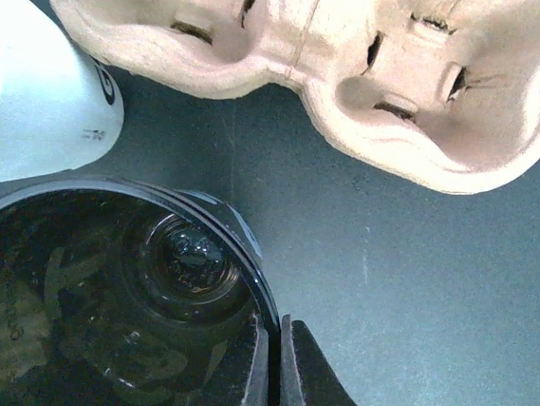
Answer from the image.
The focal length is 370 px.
- Which has more distance from the camera: the surface at 17,8 or the surface at 360,370? Reply in plain English.
- The surface at 360,370, by depth.
- Would the surface at 229,49 be more than 89 millimetres from the camera in this shot?
- yep
- Distance between the surface at 17,8 and the surface at 10,297 please
Measure in millimeters. No need to be exact. Reply in plain English.
- Roughly 86 millimetres.
- What's the depth to the surface at 30,266? Measure in millimeters. No need to be exact. Reply in plain English.
- That's 114 millimetres.
- Find the distance between the surface at 10,297 and the camera. Measure in millimeters. No need to be exact. Reply in plain English.
- About 109 millimetres.
- Let me know the depth of the surface at 408,56. Measure in millimeters. No need to be exact. Reply in plain English.
- 182 millimetres.
- What distance is the surface at 220,381 from the camera at? Measure in millimeters. No need to be exact. Reply in plain English.
- 61 millimetres, roughly.
- In three-dimensional space, how far apart are the surface at 220,381 and the surface at 30,266? Measure in millimeters. No need to be exact. Reply in plain English.
- They're about 85 millimetres apart.
